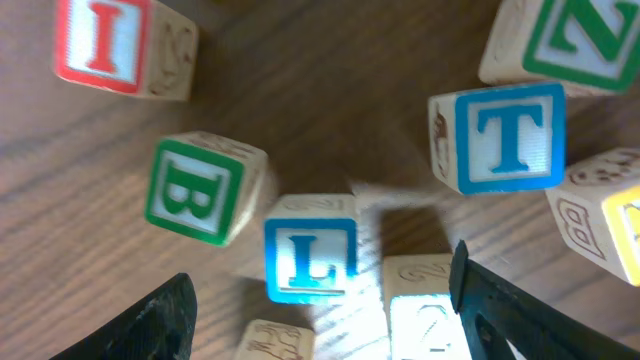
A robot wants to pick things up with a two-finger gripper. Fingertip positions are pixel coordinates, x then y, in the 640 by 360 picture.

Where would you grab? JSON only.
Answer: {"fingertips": [[176, 259], [283, 100]]}

